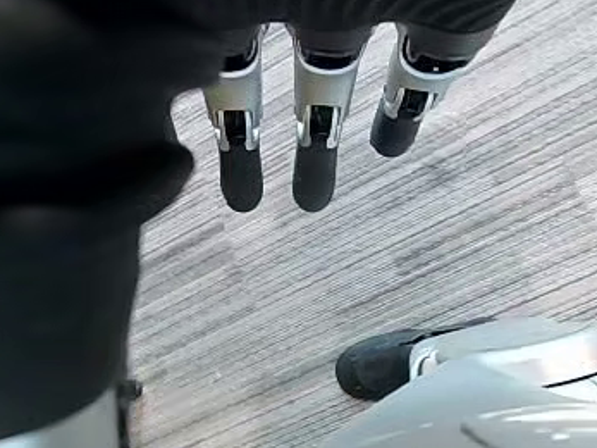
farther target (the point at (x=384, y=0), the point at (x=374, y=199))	The point at (x=374, y=199).
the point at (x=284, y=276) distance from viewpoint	0.609 m.
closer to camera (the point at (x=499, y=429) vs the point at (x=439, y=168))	The point at (x=499, y=429).
